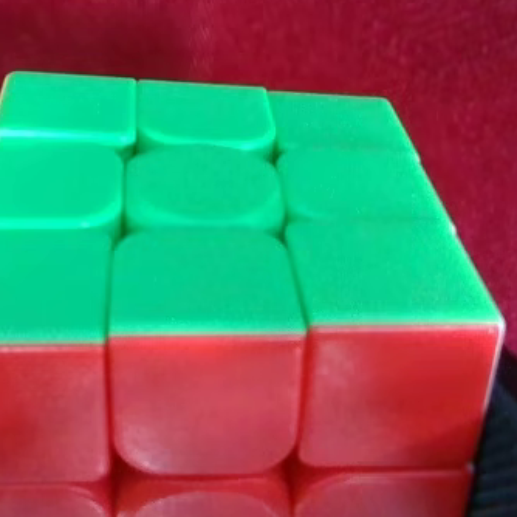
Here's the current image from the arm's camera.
<question>Jaw opening for the cube at x=206, y=324?</question>
<answer>0.6 inches</answer>
<question>Compute the depth of the cube at x=206, y=324 in camera coordinates.</question>
<answer>3.1 inches</answer>
